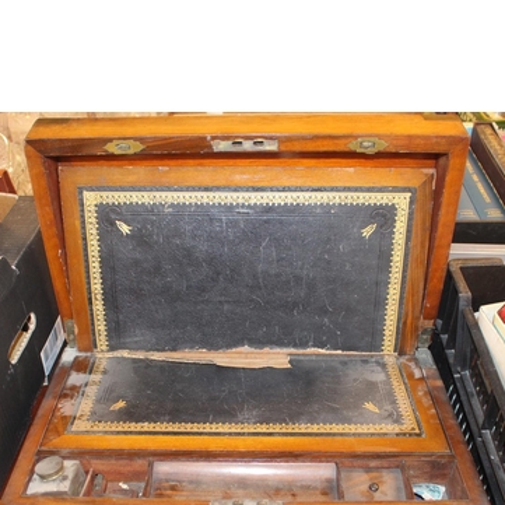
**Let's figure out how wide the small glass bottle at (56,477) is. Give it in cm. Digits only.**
4.7

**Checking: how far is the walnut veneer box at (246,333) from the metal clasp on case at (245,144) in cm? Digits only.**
19.0

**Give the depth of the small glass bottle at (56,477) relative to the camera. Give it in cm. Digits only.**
81.1

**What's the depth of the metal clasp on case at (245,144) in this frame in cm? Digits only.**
80.5

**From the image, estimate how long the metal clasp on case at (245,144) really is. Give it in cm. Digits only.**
5.5

